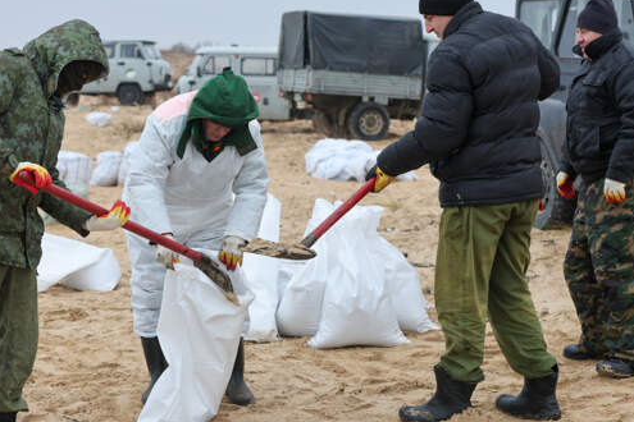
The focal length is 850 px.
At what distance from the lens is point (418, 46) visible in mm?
15472

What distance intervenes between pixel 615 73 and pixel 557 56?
2.86 meters

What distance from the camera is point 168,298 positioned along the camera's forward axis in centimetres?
317

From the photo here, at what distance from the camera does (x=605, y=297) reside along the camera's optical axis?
4039mm

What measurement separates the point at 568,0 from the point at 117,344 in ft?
13.8

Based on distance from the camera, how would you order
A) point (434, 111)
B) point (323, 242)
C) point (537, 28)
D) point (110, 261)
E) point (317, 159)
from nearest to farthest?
point (434, 111)
point (323, 242)
point (110, 261)
point (537, 28)
point (317, 159)

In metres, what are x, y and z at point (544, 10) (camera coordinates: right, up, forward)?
(1.80, 1.58, 6.76)

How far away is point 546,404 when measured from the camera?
335 centimetres

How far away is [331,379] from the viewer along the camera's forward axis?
157 inches

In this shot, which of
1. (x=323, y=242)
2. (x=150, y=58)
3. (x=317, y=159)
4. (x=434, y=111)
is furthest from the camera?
(x=150, y=58)

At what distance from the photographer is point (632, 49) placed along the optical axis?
3.87 m

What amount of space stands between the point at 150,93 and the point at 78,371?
57.6 ft

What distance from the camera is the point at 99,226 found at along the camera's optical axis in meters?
2.79

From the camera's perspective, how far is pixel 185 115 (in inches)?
127

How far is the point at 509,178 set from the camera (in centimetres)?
313

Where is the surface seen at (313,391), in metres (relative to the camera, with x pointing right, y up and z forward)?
(-0.02, -0.81, 3.81)

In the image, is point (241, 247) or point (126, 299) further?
point (126, 299)

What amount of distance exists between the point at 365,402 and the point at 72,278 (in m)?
2.59

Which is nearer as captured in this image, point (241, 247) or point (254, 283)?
point (241, 247)

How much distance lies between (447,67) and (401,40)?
1263 centimetres

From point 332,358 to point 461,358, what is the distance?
1.14 metres

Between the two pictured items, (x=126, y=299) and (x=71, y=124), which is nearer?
(x=126, y=299)

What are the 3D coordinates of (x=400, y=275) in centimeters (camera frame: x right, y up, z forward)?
(46, -36, 473)
